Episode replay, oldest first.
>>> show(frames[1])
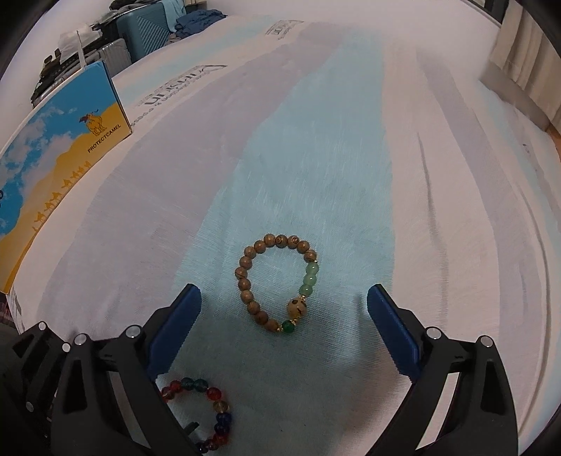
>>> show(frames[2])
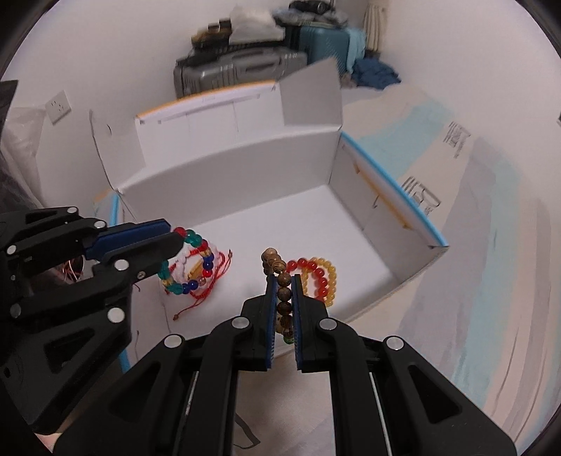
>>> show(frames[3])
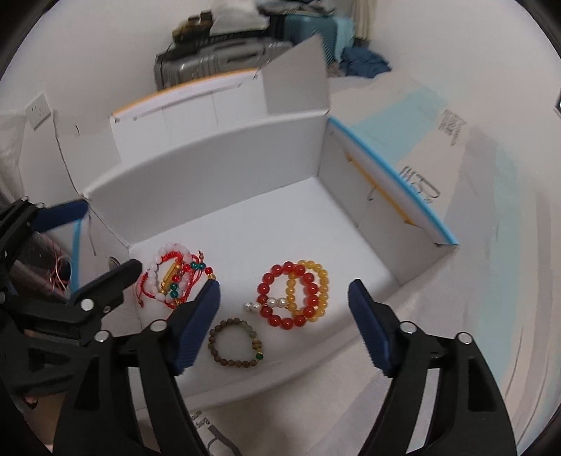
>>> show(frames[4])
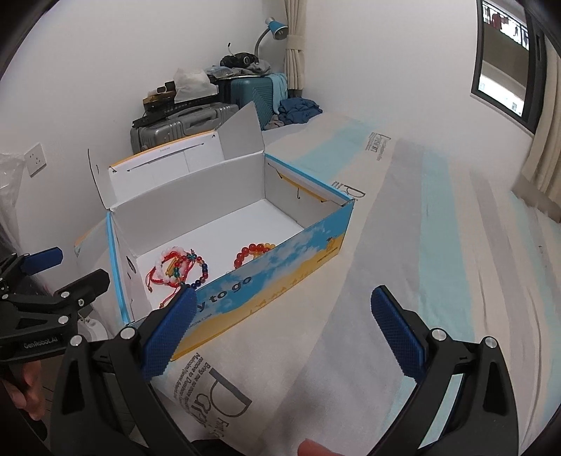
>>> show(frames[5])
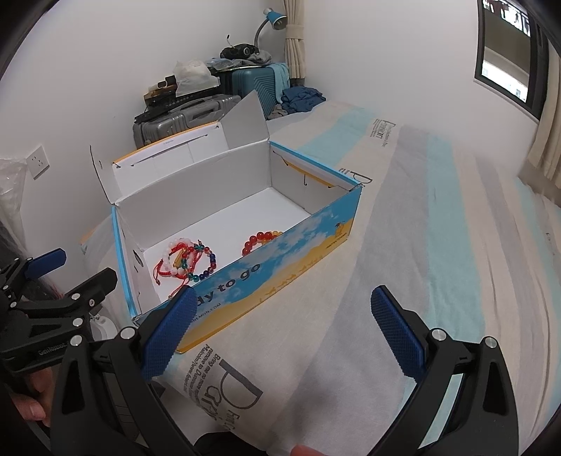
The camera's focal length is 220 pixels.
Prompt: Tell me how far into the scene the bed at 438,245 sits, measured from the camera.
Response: 15.4 inches from the camera.

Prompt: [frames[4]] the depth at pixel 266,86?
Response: 36.1 inches or so.

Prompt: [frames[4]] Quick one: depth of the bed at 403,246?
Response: Maybe 17.1 inches.

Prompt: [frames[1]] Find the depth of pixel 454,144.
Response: The camera is 10.1 inches from pixel 454,144.

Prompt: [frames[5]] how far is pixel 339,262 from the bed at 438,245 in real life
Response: It comes to 9.8 inches.

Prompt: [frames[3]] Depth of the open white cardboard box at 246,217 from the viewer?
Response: I'd estimate 12.0 inches.

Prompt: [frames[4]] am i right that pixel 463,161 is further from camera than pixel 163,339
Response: yes

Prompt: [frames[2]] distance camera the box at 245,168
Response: It's about 11.4 inches away.

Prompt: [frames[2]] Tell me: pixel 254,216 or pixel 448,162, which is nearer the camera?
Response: Pixel 254,216.

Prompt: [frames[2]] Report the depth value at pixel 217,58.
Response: Pixel 217,58 sits about 19.8 inches away.

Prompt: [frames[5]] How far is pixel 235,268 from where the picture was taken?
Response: Roughly 8.3 inches from the viewpoint.

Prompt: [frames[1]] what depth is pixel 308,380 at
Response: 4.3 inches or so.

